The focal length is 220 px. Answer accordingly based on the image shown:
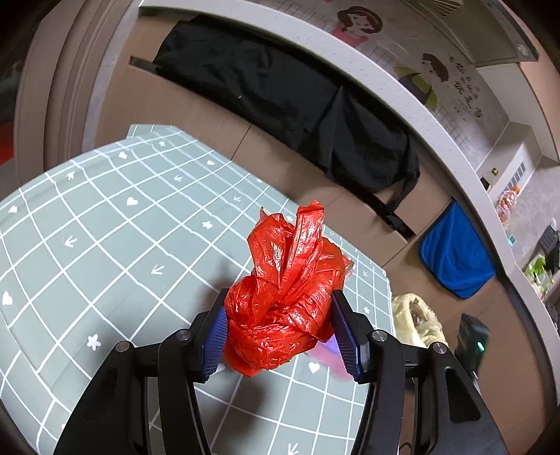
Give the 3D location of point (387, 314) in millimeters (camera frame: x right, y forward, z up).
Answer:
(212, 368, -156)

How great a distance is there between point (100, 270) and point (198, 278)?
0.10m

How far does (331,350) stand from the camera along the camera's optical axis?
23.3 cm

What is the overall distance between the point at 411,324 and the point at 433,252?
7.47 inches

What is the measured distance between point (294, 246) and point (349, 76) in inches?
14.52

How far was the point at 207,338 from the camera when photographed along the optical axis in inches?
2.92

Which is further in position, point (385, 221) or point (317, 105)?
point (385, 221)

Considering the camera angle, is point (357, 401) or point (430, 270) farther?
point (430, 270)

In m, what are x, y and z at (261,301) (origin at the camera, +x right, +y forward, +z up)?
(-0.009, 0.096, -0.030)

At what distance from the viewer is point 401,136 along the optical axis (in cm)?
33.2

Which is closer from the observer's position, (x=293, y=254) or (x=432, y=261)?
(x=293, y=254)

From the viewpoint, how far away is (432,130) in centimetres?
29.8

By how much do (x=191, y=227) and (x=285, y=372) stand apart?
0.20 metres

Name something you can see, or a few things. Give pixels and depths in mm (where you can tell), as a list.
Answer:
- green checked tablecloth (105,227): 173 mm
- black cloth (280,94): 337 mm
- crumpled red plastic bag (287,298): 100 mm
- green light (481,346)
- blue towel (455,252): 423 mm
- yellowish bin liner (417,321)

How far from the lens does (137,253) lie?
0.18 meters

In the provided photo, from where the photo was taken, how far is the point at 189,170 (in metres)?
0.33

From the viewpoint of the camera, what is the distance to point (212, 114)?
1.295 feet

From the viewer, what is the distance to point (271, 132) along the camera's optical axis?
39.2 centimetres
